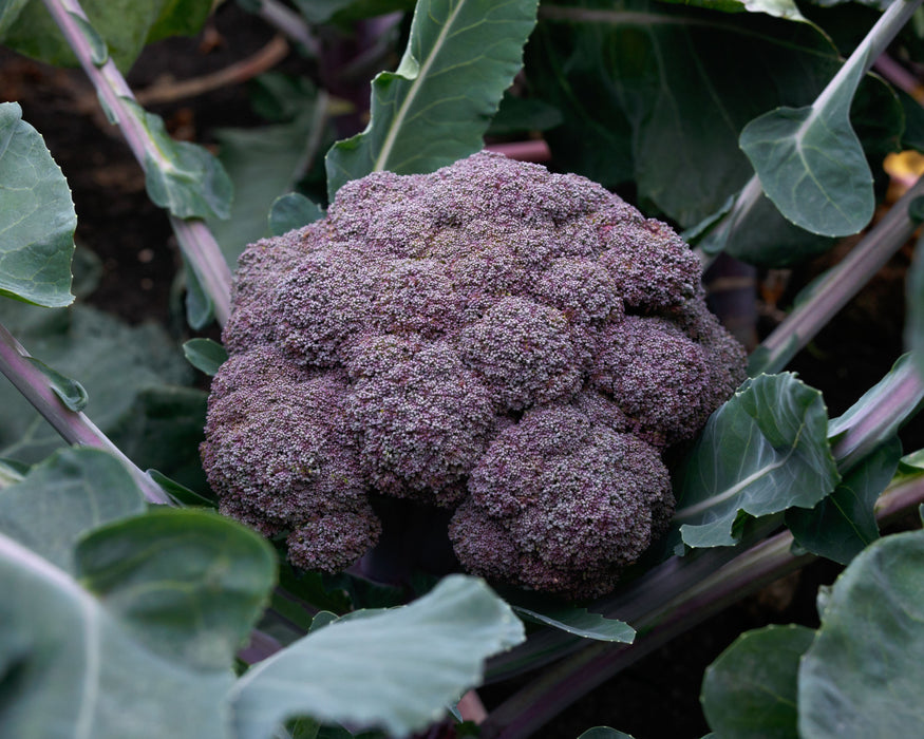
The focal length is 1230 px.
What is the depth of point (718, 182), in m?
0.533
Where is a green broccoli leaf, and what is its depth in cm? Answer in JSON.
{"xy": [756, 459], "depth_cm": 39.1}
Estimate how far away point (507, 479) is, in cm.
39.5
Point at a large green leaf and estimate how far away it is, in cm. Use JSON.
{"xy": [180, 582], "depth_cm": 29.9}
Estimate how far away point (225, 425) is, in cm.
41.6
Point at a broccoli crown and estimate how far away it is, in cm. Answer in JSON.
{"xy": [469, 373], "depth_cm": 40.6}
